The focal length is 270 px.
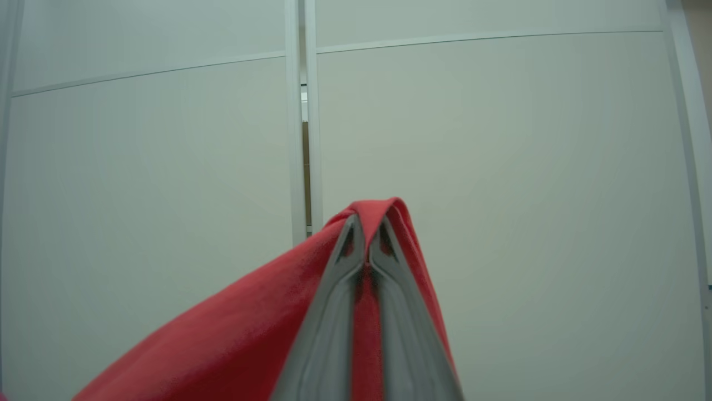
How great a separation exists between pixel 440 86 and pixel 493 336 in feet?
2.111

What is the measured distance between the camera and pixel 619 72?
0.652 metres

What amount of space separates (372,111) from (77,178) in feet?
3.075

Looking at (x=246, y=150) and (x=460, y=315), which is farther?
(x=246, y=150)

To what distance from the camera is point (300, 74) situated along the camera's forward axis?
0.768 meters

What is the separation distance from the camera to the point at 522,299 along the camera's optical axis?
67.1cm

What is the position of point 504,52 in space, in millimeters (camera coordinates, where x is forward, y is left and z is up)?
(694, -384, 375)

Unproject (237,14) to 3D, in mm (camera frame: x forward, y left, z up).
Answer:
(792, 346, 539)

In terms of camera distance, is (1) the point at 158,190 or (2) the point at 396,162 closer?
(2) the point at 396,162

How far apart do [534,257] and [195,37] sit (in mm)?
1120

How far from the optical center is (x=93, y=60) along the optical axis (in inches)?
32.86

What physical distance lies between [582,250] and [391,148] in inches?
20.87

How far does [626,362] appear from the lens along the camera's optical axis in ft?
2.073

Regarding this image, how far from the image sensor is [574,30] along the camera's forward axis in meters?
0.671

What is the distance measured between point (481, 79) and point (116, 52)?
1.091 m

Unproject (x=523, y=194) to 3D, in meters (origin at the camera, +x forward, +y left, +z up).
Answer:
(0.678, -0.417, 0.010)

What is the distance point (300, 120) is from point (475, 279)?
2.034 feet

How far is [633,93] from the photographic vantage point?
2.121 feet

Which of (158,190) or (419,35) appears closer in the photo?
(419,35)

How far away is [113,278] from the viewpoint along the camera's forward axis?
79.2cm

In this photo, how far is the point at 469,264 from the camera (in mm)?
690
